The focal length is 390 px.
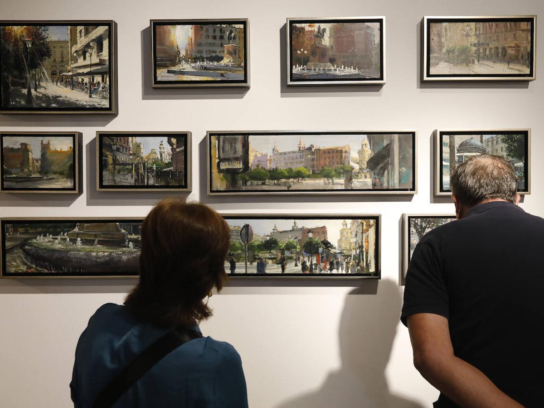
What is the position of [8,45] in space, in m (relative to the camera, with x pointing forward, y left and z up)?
(1.76, 1.17, 0.71)

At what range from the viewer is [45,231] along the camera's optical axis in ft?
5.78

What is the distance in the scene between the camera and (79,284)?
1.78 metres

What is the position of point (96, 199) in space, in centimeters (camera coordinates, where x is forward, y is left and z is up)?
(178, 79, 2)

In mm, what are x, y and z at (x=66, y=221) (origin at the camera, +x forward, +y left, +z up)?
(1757, 915, -76)

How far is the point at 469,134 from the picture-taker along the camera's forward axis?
174cm

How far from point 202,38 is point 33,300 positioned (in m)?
1.40

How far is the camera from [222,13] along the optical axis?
5.79 feet

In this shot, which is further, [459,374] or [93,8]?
[93,8]

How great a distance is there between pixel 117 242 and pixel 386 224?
1208 millimetres

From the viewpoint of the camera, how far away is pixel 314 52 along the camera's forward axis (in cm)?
174

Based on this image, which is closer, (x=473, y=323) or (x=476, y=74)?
(x=473, y=323)

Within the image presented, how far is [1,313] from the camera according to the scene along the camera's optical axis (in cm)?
179

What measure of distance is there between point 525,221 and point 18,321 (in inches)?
80.5

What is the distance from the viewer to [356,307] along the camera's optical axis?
1.77 meters

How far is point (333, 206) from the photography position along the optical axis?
1767mm

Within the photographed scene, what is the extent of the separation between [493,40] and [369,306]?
1305 millimetres

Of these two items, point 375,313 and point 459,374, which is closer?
point 459,374

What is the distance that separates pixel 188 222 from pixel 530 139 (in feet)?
5.28

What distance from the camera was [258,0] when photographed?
1.76m

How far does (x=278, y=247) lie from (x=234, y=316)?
370 mm
